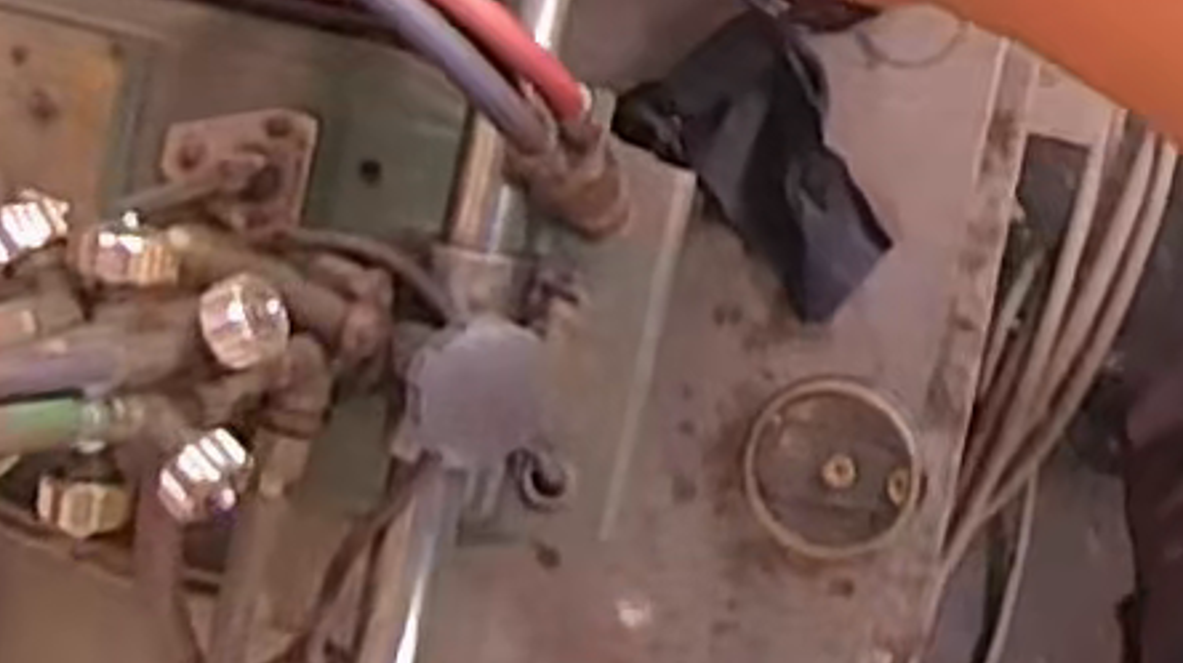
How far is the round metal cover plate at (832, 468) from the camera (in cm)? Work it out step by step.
Endpoints: (832, 375), (832, 562)
True span: about 8.7 cm
Apparent span = 562 - 375 = 187 px
Focal length: about 1690 px
Depth = focal length * true span / apparent span = 1690 * 8.7 / 187 = 78.6 cm
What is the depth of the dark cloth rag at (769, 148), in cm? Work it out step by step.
Endpoints: (679, 58), (880, 261)
True span: about 13.2 cm
Apparent span = sqrt((880 - 679)^2 + (261 - 58)^2) = 286 px
Depth = focal length * true span / apparent span = 1690 * 13.2 / 286 = 78.0 cm
